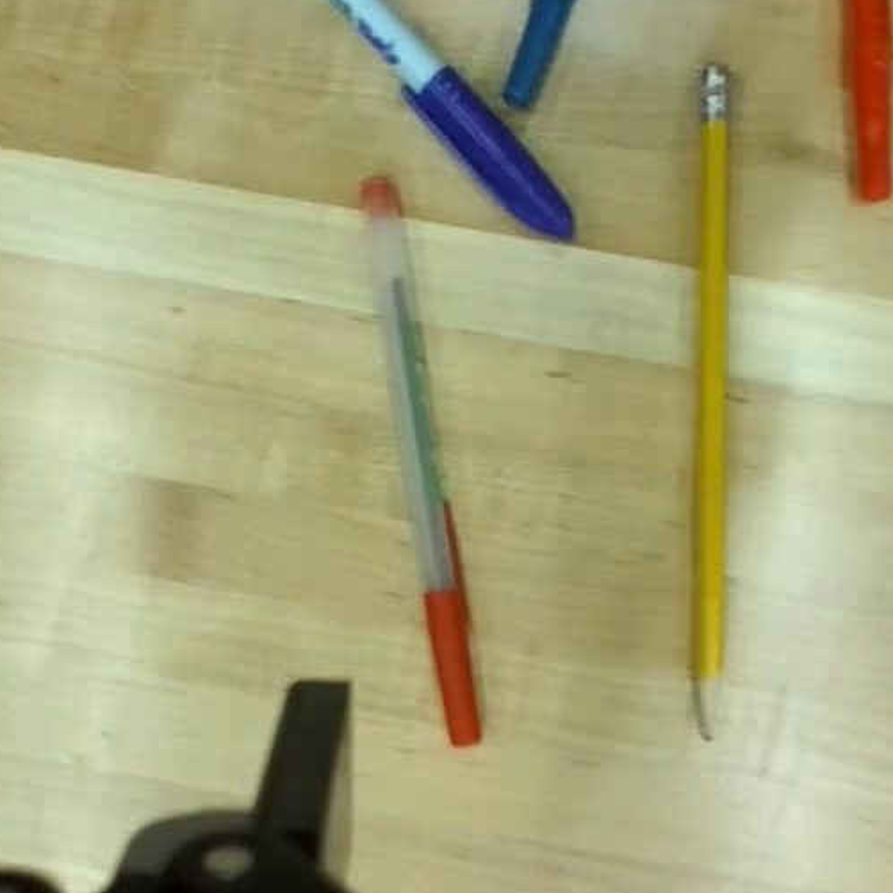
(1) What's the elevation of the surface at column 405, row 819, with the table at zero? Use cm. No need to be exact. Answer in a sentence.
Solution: Its height is 0 cm.
